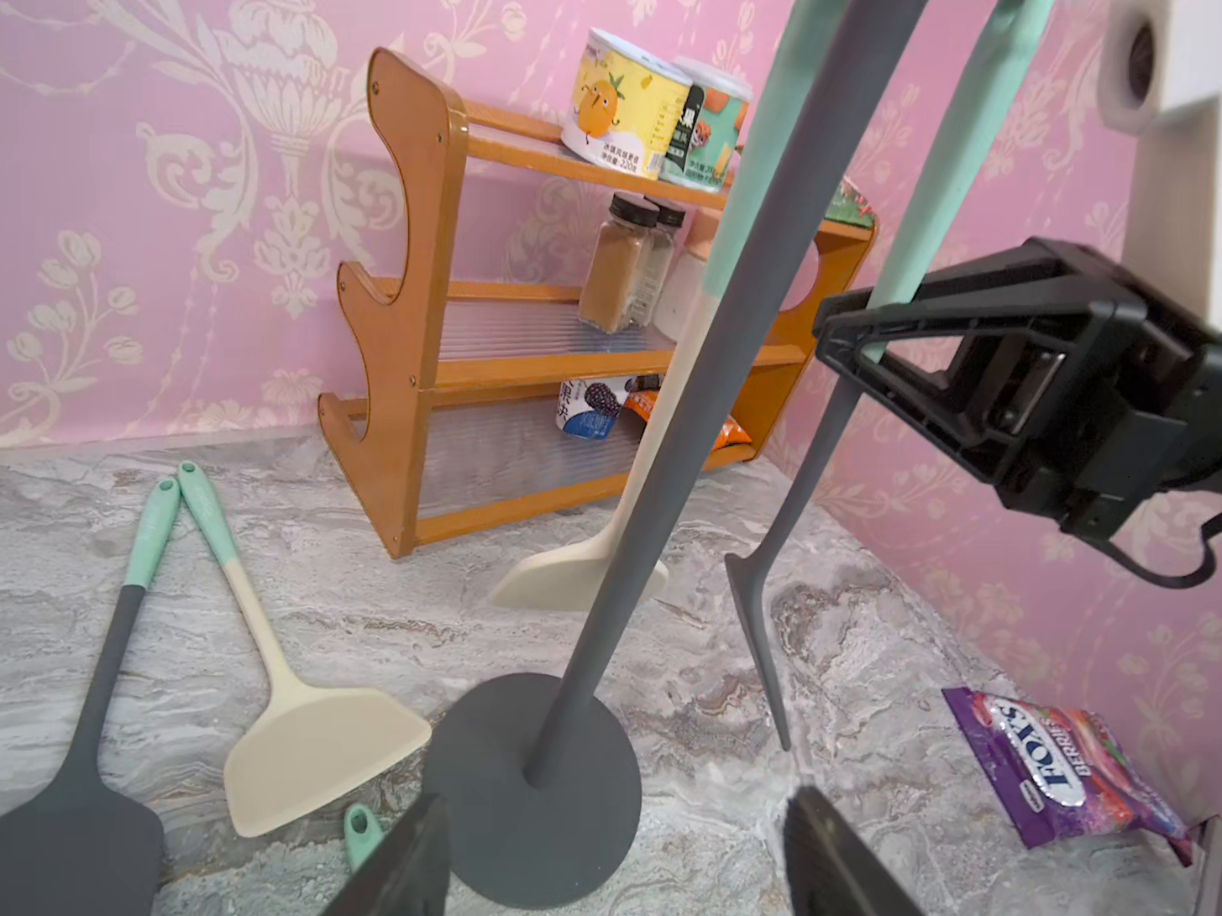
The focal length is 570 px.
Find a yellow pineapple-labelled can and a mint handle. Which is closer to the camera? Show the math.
Yellow pineapple-labelled can: at (629, 96), depth ≈ 36.0 cm
Mint handle: at (159, 515), depth ≈ 40.2 cm
Comparison: 36.0 < 40.2
Answer: yellow pineapple-labelled can
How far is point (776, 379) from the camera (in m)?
0.706
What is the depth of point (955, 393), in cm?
21.9
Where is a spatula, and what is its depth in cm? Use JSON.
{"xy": [18, 904], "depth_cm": 22.8}
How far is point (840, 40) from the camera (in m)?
0.143
